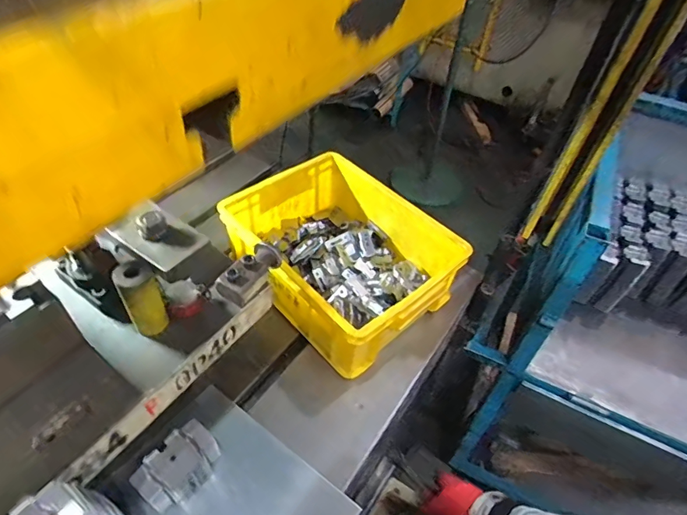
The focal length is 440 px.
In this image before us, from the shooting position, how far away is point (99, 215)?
0.675 feet

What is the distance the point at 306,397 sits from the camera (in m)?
0.64

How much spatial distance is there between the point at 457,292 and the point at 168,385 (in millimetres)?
527

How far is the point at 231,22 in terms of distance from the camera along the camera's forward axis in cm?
22.2

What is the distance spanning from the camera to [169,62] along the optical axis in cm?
20.0

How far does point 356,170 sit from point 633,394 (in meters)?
0.85

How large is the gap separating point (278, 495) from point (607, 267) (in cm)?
91.6

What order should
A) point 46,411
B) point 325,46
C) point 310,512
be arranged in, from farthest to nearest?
1. point 310,512
2. point 46,411
3. point 325,46

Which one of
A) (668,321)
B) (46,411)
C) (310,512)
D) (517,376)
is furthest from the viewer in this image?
(668,321)

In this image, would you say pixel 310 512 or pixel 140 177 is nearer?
pixel 140 177

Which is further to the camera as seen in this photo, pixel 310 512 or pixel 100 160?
pixel 310 512

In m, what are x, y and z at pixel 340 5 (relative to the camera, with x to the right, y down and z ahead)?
(-0.002, -0.160, 0.280)

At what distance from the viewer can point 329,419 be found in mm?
623

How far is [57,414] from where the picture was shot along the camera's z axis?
472 mm

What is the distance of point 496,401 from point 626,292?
47.5 centimetres

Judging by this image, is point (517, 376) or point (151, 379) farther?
point (517, 376)

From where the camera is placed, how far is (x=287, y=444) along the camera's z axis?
0.60 metres

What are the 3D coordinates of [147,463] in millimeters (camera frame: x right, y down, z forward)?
(-225, 236, 503)

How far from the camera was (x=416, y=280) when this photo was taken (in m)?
0.78

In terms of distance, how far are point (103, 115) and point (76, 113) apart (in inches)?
0.46

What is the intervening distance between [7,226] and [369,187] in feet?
2.19

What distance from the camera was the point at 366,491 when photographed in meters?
0.86

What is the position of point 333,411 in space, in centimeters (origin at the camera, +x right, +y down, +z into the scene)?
(-1.5, 21.9, 62.9)
